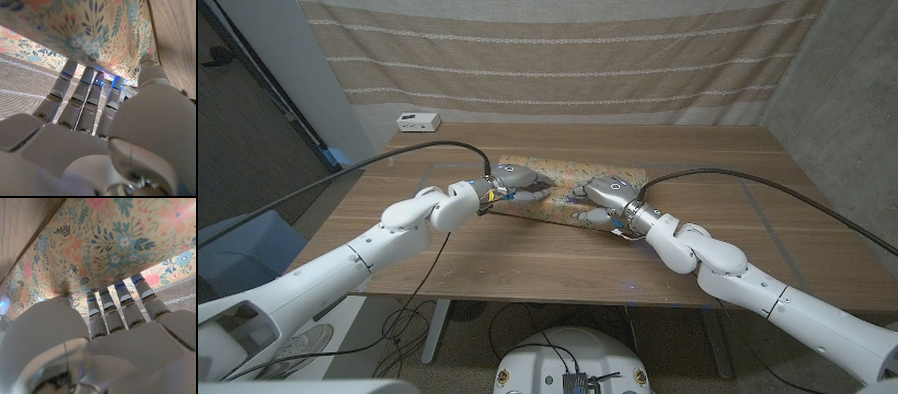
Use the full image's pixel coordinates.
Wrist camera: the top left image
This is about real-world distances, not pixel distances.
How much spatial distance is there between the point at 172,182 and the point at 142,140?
17 mm

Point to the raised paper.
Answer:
(84, 27)

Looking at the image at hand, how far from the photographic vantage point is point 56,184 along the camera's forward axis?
50mm

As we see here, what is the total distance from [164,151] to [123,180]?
0.022 m

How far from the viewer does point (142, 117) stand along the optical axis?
53 mm

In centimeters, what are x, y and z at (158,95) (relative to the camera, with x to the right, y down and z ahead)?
(2.8, -0.1, 5.6)

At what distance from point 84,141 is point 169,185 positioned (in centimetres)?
4.2

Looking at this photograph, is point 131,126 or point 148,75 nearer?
point 131,126

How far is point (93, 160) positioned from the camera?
5.7cm

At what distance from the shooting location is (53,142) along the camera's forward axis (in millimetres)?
63

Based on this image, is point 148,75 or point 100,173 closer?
point 100,173

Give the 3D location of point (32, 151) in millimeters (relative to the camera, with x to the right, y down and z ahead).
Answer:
(-31, 23, 57)

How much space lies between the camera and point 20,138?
0.196 feet

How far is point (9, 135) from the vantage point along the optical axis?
59 mm

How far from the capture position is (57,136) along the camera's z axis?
0.066 metres

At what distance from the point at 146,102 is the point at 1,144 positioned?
6.9 centimetres

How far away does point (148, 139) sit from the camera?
48 mm
